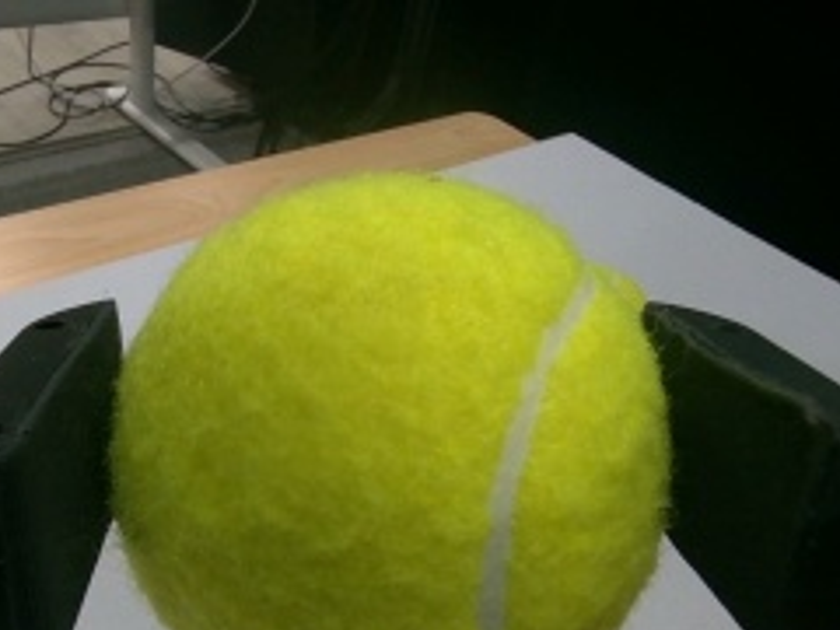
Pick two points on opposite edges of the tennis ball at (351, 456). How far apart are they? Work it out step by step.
Actual size ≈ 6.6 cm
Edge pixels: (113, 456), (666, 456)
Size in pixels = 666 − 113 = 553 px
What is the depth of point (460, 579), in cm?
7.7
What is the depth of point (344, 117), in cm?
184.8
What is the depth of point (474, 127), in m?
0.697
